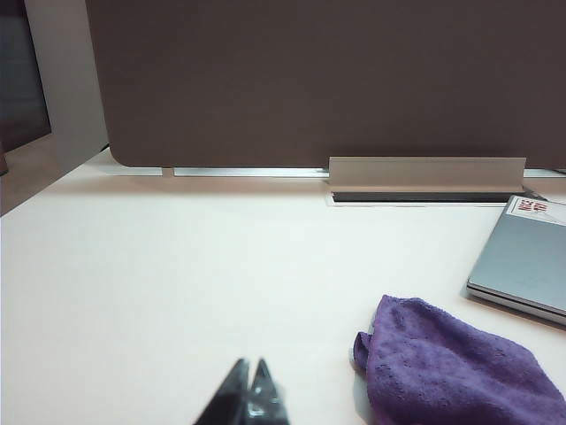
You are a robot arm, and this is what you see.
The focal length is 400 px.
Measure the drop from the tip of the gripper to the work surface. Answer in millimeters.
179 millimetres
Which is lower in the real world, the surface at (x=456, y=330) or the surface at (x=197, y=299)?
The surface at (x=197, y=299)
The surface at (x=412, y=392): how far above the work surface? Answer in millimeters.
36 millimetres
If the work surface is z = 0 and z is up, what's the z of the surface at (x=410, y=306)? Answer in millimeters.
24 millimetres
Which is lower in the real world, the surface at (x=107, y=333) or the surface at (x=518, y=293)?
The surface at (x=107, y=333)
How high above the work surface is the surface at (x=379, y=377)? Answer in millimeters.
31 millimetres
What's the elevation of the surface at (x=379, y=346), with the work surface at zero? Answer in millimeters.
33 millimetres
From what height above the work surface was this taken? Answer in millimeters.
252 millimetres
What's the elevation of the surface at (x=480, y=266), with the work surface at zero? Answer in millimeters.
21 millimetres
